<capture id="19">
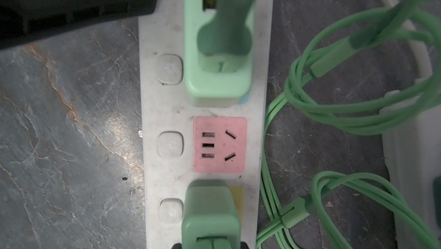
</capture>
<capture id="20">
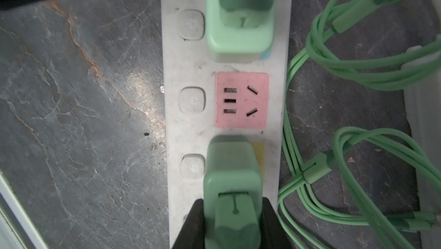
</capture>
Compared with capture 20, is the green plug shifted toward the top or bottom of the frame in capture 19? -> bottom
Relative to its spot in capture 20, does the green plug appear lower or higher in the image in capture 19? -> lower
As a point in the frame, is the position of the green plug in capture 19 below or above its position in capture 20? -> below
